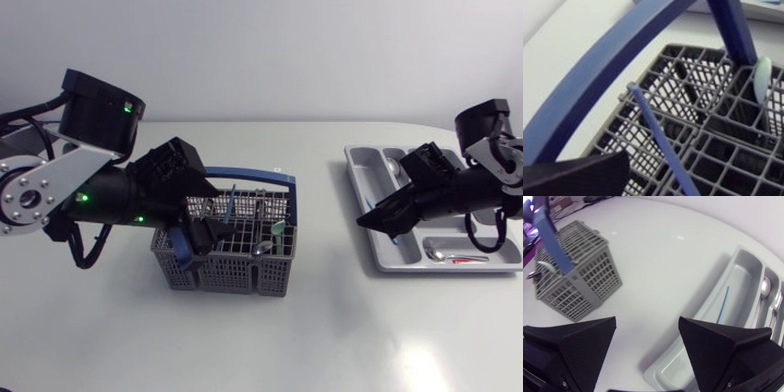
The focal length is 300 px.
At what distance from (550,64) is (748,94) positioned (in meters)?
0.438

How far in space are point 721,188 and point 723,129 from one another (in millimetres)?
48

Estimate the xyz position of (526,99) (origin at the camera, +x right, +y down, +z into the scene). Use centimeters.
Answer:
(-23.4, 0.6, 50.6)

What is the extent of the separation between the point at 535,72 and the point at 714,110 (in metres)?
0.455

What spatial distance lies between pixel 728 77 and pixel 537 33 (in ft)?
1.874

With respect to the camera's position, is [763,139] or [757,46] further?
[757,46]

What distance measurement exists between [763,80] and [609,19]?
1.433 ft

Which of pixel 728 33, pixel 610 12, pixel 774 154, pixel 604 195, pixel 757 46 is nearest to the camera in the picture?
pixel 604 195

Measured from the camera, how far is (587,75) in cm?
10.7

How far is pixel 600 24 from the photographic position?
0.557m

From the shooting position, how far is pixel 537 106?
48.0cm

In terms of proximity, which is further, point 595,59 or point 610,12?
point 610,12

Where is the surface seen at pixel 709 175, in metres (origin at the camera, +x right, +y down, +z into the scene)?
(0.032, 0.047, 0.172)

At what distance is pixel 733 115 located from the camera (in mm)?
187

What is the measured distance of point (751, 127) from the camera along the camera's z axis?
0.173 meters

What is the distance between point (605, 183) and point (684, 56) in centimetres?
16.5

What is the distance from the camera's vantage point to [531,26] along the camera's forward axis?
2.177 feet

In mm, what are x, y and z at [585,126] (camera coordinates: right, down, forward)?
(-97, 39, 408)

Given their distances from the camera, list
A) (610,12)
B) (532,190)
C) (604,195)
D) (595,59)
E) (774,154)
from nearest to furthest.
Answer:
(532,190)
(604,195)
(595,59)
(774,154)
(610,12)

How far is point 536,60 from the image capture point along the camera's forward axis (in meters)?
0.573

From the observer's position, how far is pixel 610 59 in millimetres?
108

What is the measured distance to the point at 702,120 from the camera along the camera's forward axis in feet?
0.643

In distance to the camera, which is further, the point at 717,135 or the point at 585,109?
the point at 717,135
